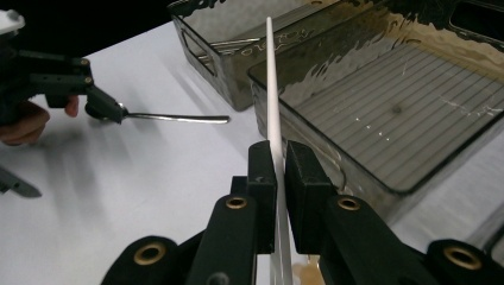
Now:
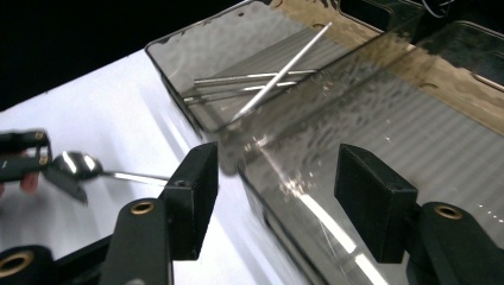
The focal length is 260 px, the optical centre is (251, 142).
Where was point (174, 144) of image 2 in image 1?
[191, 93]
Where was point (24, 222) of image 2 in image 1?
[64, 151]
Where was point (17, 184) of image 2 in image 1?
[55, 126]
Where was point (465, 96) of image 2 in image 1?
[442, 45]
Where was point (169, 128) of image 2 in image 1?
[186, 81]
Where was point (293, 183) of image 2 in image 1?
hidden
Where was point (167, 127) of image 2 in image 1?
[184, 80]
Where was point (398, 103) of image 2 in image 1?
[385, 55]
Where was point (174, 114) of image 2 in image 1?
[190, 70]
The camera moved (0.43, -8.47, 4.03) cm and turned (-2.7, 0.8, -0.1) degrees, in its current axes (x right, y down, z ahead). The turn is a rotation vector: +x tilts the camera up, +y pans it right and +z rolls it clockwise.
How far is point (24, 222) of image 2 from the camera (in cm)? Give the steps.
Same point in image 1: (64, 151)
Lens distortion: small
With the camera's turn undone = (64, 151) rotated by (2.7, -0.8, 0.1) degrees = (59, 138)
Shift in y = 138 - 222 = -84 px
Pixels from centre = 138 - 142 = -4 px
Depth = (focal length * move down - pixels from centre * move ahead) / shift = (260 * (-8.47) - (-4) * 4.03) / (-84) = (-2202.2 - (-16.12)) / (-84) = -2186.08 / (-84) = 26.0 cm
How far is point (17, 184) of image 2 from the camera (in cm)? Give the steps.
Same point in image 1: (55, 126)
Lens distortion: small
With the camera's turn undone = (55, 126) rotated by (2.7, -0.8, 0.1) degrees = (48, 113)
Shift in y = 113 - 184 = -71 px
Pixels from centre = 113 - 142 = -29 px
Depth = (focal length * move down - pixels from centre * move ahead) / shift = (260 * (-8.47) - (-29) * 4.03) / (-71) = (-2202.2 - (-116.87)) / (-71) = -2085.33 / (-71) = 29.4 cm
